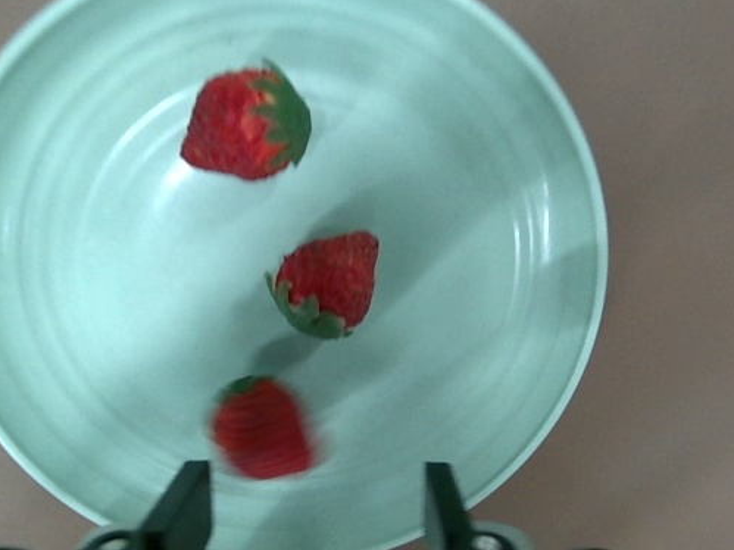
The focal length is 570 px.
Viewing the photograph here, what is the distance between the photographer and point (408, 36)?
0.16m

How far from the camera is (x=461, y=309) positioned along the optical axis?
197 mm

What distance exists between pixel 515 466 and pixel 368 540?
58 millimetres

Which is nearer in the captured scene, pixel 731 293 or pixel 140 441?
pixel 140 441

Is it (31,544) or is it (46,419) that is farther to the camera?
(31,544)

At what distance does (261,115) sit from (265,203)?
1.46 inches

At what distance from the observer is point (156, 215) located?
0.18 m

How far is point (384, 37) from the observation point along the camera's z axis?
0.16 meters

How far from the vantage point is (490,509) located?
0.766ft

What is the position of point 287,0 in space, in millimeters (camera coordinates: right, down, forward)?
(-22, -76, 157)

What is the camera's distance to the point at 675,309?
0.22 m

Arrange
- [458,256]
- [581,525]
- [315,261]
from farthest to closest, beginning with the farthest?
[581,525], [458,256], [315,261]

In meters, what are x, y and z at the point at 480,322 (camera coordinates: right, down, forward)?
(0.039, 0.017, 0.199)

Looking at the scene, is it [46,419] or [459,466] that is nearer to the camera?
[46,419]

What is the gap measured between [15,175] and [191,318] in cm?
6.7

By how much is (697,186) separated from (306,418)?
0.528 feet

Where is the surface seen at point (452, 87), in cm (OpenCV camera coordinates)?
(2.5, -5.6, 17.0)

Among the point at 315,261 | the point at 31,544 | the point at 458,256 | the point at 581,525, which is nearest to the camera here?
the point at 315,261

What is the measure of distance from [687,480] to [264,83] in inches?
9.08

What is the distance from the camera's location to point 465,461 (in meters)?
0.20

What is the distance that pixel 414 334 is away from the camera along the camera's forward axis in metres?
0.20

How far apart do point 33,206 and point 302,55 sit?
0.09m

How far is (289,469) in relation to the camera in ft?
0.62
